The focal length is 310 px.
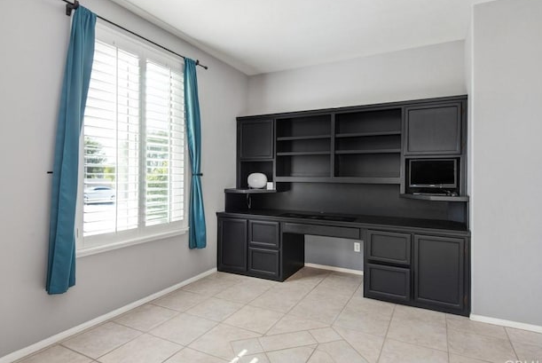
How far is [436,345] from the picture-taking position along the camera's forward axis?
236cm

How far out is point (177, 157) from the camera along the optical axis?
3.46 meters

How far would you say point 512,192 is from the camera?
2.66m

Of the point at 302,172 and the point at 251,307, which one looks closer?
the point at 251,307

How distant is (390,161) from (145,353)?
10.5 feet

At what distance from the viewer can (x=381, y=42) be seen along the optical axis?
3.60 metres

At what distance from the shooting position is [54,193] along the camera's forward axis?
2.28 m

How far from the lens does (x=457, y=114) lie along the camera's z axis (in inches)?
124

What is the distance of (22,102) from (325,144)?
10.5ft

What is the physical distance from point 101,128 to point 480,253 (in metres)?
3.45

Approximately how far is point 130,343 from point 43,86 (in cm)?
201

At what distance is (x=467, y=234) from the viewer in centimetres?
283

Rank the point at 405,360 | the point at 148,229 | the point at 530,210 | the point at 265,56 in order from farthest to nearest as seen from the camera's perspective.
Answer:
the point at 265,56
the point at 148,229
the point at 530,210
the point at 405,360

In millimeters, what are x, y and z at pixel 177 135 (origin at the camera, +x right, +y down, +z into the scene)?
(-1033, -511, 3463)

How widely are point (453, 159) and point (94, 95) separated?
343 cm

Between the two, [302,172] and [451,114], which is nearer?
[451,114]

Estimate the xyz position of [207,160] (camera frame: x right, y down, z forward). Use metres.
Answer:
(-0.80, -0.27, 3.91)

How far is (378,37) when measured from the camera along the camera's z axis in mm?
3481

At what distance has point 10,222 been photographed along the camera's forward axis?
6.87 feet

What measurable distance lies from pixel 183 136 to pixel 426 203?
291 centimetres

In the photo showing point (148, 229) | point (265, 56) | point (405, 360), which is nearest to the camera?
point (405, 360)

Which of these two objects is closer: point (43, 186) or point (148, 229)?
point (43, 186)

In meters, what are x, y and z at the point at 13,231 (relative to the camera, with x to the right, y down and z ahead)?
(-1.75, 0.34, 2.11)
